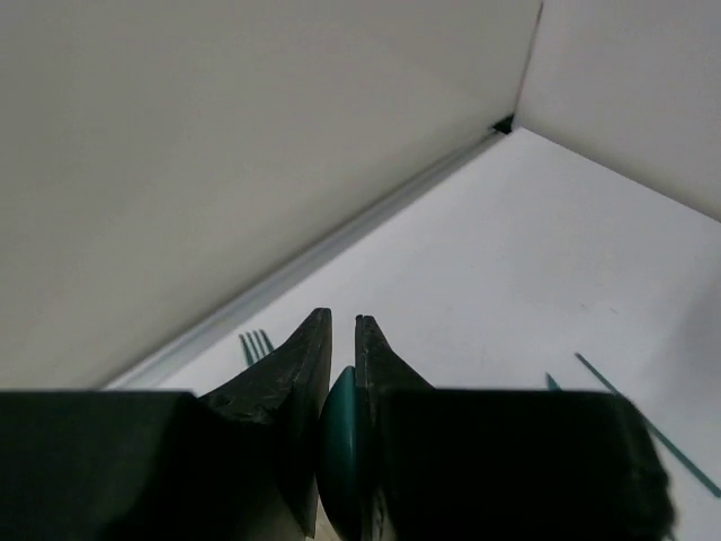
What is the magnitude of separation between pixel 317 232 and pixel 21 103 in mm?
398

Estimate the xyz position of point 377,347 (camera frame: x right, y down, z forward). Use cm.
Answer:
(0.4, 1.8, 11.0)

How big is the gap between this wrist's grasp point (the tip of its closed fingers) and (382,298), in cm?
45.6

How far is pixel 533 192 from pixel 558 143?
165 millimetres

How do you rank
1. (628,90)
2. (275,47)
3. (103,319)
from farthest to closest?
1. (628,90)
2. (103,319)
3. (275,47)

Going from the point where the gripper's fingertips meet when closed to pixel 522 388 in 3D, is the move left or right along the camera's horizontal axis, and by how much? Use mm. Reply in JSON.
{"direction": "right", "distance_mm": 196}

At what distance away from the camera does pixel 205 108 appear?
423 mm

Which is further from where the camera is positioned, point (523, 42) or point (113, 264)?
point (523, 42)

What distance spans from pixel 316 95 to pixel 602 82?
0.492 meters

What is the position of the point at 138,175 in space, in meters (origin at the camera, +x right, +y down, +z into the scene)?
(-0.211, -0.094, 0.416)

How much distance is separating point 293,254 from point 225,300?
0.388 feet

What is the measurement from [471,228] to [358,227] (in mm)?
174

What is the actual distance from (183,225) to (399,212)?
0.340m

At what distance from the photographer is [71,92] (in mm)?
338

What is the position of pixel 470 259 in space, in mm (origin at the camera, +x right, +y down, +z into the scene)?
(159, -21, 642)

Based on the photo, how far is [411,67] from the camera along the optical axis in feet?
1.933

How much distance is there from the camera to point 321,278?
24.73 inches

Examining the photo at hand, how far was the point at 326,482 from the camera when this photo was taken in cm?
9.5

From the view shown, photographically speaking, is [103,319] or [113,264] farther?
[103,319]

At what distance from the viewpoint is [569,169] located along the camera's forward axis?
76.0cm

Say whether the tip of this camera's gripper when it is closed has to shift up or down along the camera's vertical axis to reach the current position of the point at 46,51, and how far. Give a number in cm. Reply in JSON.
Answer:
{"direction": "up", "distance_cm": 17.6}

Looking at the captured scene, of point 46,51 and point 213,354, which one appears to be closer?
point 46,51

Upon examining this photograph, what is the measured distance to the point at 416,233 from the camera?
0.677 metres

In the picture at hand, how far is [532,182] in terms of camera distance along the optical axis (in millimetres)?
743

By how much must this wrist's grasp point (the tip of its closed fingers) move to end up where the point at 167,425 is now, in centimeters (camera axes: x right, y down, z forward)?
(-0.8, -0.5, -11.7)

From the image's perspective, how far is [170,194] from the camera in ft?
1.492

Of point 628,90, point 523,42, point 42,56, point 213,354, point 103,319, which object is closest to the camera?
point 42,56
